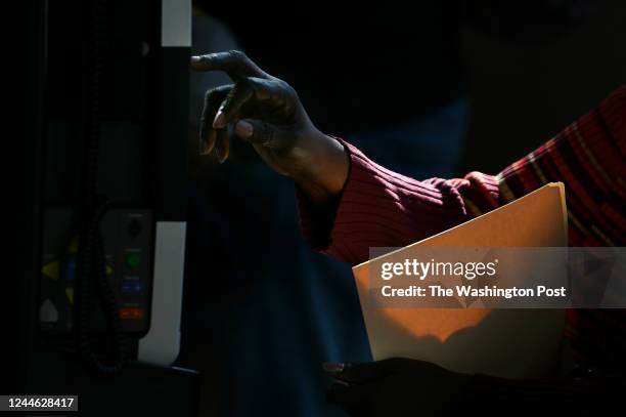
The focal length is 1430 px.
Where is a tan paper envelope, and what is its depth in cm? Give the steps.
Pixel: (480, 326)
Edges: (375, 359), (566, 225)
Span in pixels = √((566 - 375)² + (359 - 225)²) = 233 px
Actual span ≈ 25.7 cm
Depth = focal length · actual span / span in pixels = 1430 · 25.7 / 233 = 157.7 cm
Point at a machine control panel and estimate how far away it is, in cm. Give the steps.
Pixel: (118, 266)
Edges: (40, 298), (152, 240)
Span in pixels = √((152 - 40)² + (298 - 240)²) = 126 px
Actual span ≈ 12.2 cm
Depth = focal length · actual span / span in pixels = 1430 · 12.2 / 126 = 138.5 cm
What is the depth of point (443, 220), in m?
2.01
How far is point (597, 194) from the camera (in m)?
1.98
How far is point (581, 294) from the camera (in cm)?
172.2
